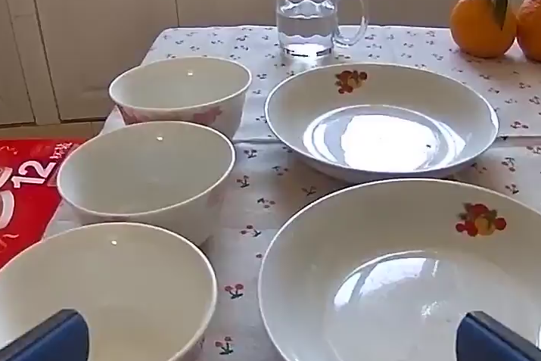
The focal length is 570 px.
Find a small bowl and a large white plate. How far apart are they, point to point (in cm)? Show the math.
Small bowl: pixel (189, 88), depth ≈ 46.6 cm
Large white plate: pixel (362, 122), depth ≈ 46.7 cm
Gap in the image plane ≈ 14.7 cm
Depth gap = 46.7 - 46.6 = 0.1 cm
Distance = √(gap in the image plane² + depth gap²) = √(14.7² + 0.1²) = 14.7 cm
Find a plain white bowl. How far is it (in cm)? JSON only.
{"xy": [143, 287], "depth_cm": 27.7}
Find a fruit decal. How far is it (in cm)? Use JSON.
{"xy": [479, 218], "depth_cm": 32.8}
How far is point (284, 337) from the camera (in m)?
0.249
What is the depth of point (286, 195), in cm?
39.1
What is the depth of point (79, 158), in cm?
34.7
